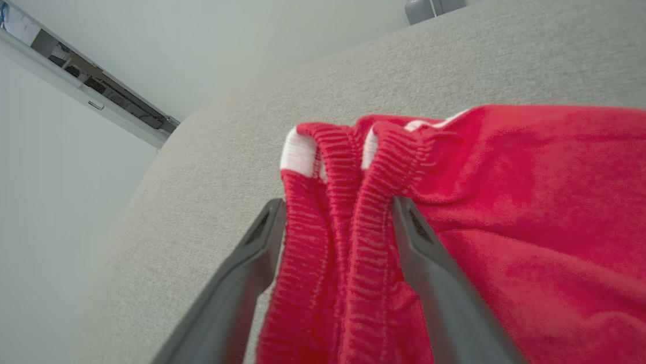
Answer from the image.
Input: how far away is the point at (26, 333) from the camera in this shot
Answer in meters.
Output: 0.63 m
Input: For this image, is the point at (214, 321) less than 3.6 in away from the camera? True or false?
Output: true
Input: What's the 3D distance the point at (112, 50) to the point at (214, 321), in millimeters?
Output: 1101 mm
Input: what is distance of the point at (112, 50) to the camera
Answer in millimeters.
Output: 861 mm
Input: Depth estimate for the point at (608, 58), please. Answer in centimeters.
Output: 15 cm
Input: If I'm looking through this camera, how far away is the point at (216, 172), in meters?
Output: 0.34 m
